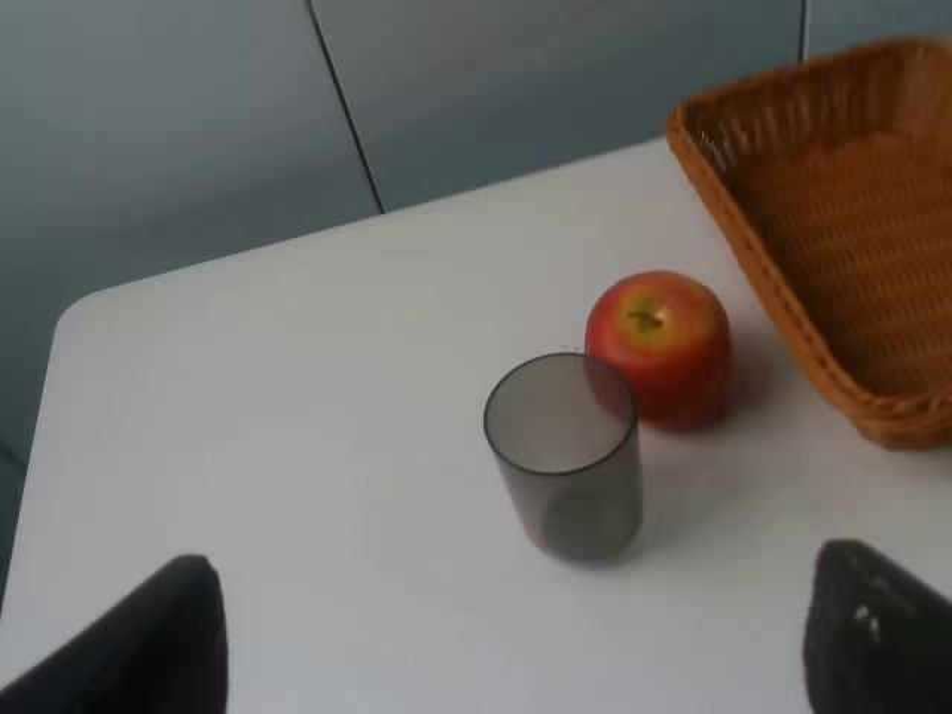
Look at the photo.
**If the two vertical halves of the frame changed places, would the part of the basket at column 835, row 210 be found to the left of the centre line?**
yes

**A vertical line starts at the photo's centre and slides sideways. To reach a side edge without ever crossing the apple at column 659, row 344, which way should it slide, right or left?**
left

